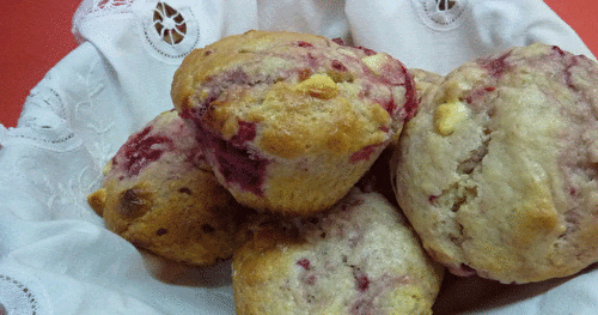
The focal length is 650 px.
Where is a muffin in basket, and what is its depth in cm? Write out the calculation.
Pixel: (291, 115)
Edges: (178, 110), (406, 120)
Size in pixels = √((406 - 178)² + (120 - 110)²) = 228 px
True size ≈ 7.0 cm
Distance = focal length · true size / size in pixels = 650 · 7.0 / 228 = 20.0 cm
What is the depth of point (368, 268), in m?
0.209
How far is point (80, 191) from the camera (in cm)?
25.8
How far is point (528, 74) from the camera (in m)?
0.204
